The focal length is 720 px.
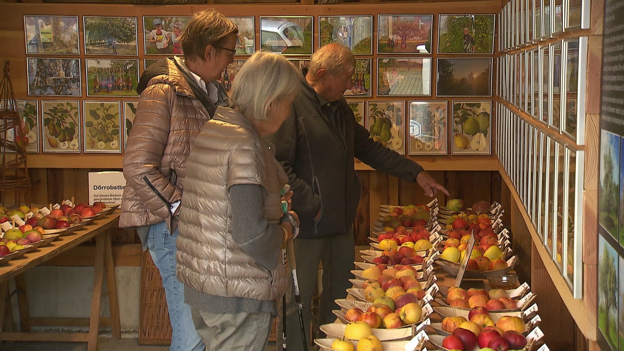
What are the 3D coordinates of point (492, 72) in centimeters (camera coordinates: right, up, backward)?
(125, 71, -502)

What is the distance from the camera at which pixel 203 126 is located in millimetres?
2766

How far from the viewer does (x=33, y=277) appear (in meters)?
5.60

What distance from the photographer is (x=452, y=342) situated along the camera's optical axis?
7.43 feet

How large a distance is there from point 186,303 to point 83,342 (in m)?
2.92

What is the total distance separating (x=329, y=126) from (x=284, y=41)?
4.69 ft

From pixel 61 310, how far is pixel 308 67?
2.97 m

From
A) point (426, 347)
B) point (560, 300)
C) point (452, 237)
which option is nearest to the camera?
point (426, 347)

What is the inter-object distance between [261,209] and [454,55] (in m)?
2.91

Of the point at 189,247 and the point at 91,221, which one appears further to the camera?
the point at 91,221

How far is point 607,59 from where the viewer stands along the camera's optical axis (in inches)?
63.5

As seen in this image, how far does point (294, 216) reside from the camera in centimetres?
294

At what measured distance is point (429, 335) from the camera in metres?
2.43

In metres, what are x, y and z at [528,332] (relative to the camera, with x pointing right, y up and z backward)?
(0.71, -0.51, -2.37)

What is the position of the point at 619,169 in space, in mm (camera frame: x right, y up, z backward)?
(633, 13, -1490)

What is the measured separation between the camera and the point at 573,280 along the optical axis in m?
1.84

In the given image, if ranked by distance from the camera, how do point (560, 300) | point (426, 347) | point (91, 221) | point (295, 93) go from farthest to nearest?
point (91, 221) > point (560, 300) > point (295, 93) > point (426, 347)

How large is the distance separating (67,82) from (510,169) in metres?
3.33

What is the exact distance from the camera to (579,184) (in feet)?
5.74

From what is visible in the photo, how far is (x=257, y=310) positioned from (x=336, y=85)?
1643 mm

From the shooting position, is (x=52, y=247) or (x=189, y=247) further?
(x=52, y=247)

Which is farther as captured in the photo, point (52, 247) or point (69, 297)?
point (69, 297)

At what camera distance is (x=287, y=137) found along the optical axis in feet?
12.4
